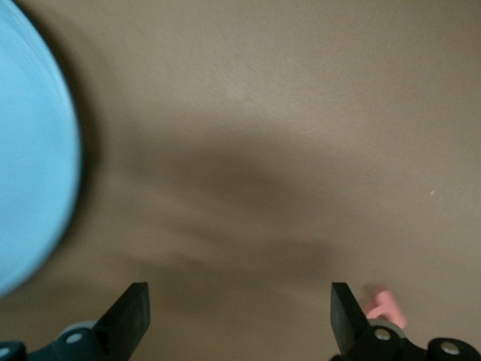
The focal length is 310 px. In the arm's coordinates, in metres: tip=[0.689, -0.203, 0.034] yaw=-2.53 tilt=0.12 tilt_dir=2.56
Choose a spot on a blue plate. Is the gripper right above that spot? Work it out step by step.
Blue plate: at (32, 151)
Spot straight below the gripper: (241, 253)
Offset right in the picture ≈ -0.120 m
Offset up in the picture ≈ 0.072 m
Picture right, in the arm's axes = (cos(yaw), sin(yaw)) = (cos(-2.53), sin(-2.53)) = (-0.819, -0.574)
Picture up, in the arm's axes = (-sin(yaw), cos(yaw)) = (0.574, -0.819)
Move = offset right × picture right + offset up × picture up = -0.120 × (-0.819, -0.574) + 0.072 × (0.574, -0.819) = (0.140, 0.010) m
New position = tip + move = (0.689, -0.203) + (0.140, 0.010) = (0.829, -0.193) m
Length of the move = √(0.140² + 0.010²) = 0.140 m
Lined up (within 0.02 m)? 0.140 ≥ 0.02, so no
